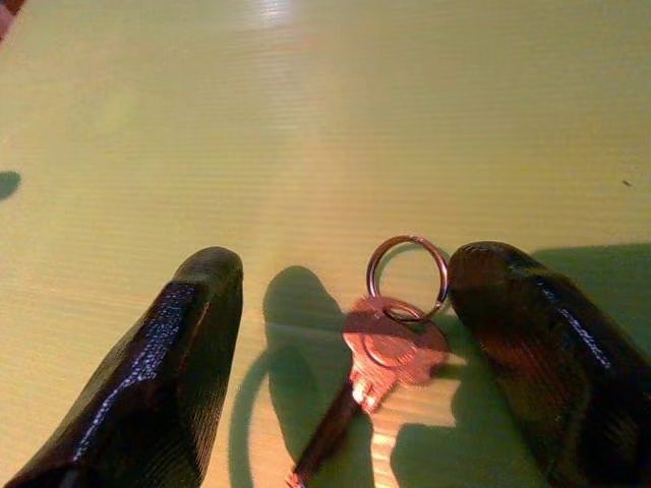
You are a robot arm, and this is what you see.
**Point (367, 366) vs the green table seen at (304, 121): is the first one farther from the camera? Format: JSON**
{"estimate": false}

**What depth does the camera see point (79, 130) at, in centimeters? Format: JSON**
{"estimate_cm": 19.2}

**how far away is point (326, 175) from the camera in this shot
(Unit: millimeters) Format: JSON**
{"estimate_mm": 134}

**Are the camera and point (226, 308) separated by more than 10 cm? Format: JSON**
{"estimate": false}

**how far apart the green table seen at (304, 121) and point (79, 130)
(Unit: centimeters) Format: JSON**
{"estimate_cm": 11.7}

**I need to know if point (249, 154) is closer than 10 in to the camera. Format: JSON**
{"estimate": true}

